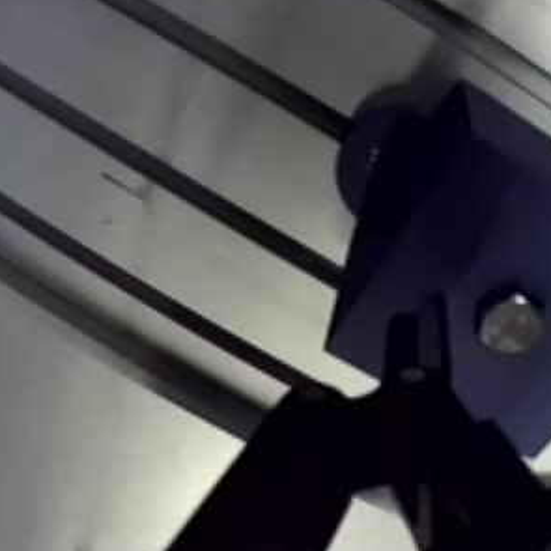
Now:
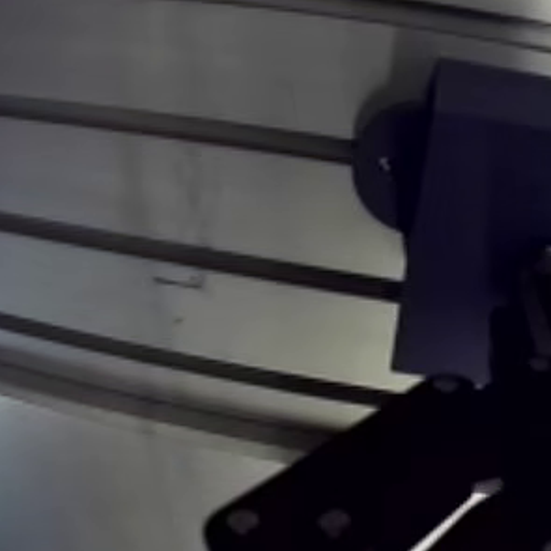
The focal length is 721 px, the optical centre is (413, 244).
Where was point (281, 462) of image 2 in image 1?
[157, 397]
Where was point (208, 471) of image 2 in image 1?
[82, 378]
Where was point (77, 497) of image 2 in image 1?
out of view
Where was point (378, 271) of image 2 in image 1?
[320, 248]
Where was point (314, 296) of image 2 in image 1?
[250, 247]
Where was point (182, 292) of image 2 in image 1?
[124, 196]
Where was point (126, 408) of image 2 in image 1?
[18, 286]
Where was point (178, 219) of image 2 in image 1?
[151, 125]
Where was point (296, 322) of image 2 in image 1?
[221, 264]
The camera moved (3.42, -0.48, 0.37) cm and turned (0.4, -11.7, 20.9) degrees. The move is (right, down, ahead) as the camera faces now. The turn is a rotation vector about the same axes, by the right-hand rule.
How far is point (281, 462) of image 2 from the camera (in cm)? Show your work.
Same point in image 1: (157, 397)
Lens distortion: too large to triangulate
Depth by eye ~ 28.6 cm
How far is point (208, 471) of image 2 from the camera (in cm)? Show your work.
Same point in image 1: (82, 378)
Lens distortion: too large to triangulate
Depth by eye ~ 29.3 cm
